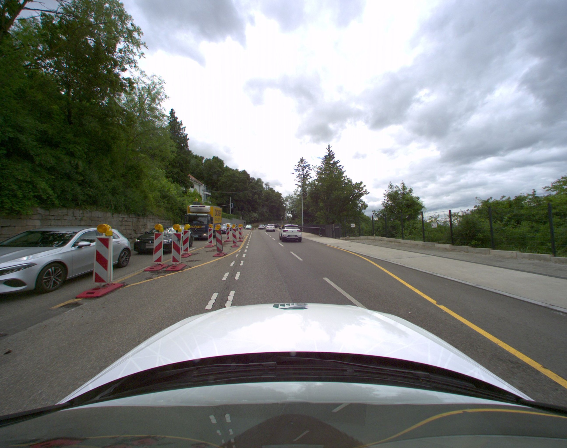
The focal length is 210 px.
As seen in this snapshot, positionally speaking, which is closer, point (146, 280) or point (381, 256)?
point (146, 280)

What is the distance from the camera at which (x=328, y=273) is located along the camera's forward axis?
6665 millimetres

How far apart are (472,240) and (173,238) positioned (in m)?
14.1

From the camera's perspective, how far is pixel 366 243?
16.1 m

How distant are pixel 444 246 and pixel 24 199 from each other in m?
19.5

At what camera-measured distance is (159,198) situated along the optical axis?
808 inches

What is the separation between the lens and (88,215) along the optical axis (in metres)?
11.2

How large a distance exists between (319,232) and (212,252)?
1796 centimetres

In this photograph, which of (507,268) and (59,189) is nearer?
(507,268)

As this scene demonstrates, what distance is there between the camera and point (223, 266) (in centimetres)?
777

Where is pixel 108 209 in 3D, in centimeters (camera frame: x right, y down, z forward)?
(-1084, -77, 1285)

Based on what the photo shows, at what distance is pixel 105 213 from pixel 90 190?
75.3 inches

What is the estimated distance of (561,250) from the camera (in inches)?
348

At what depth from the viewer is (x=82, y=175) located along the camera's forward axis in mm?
10557

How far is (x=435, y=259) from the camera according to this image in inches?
344

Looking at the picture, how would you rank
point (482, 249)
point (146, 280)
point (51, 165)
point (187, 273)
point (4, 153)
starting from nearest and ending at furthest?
1. point (146, 280)
2. point (187, 273)
3. point (4, 153)
4. point (51, 165)
5. point (482, 249)

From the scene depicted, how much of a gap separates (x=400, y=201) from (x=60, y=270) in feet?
72.4

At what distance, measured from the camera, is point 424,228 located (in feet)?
45.5

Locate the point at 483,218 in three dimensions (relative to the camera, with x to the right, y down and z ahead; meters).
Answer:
(11.35, -0.25, 12.31)

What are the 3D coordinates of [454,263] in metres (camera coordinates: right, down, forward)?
(6.29, 1.50, 7.99)

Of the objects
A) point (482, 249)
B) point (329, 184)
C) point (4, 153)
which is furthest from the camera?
point (329, 184)

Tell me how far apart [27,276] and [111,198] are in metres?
10.5
